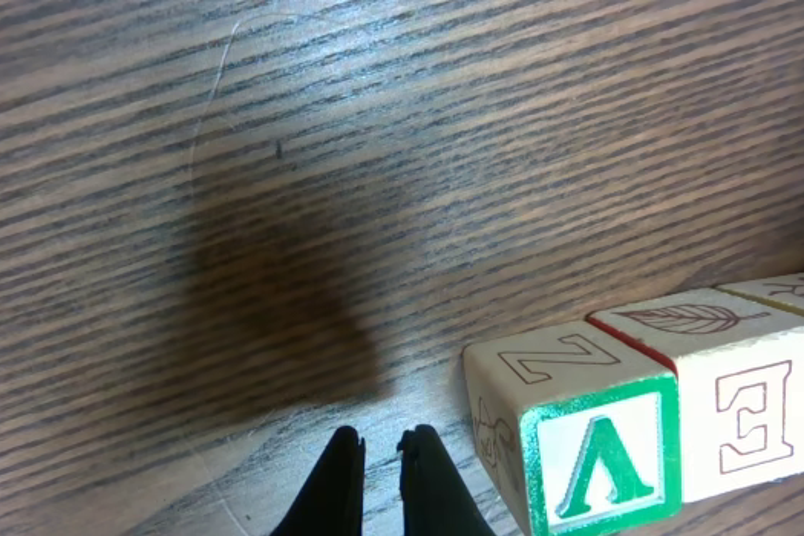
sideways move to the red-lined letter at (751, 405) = Right by 68 mm
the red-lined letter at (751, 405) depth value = 89 mm
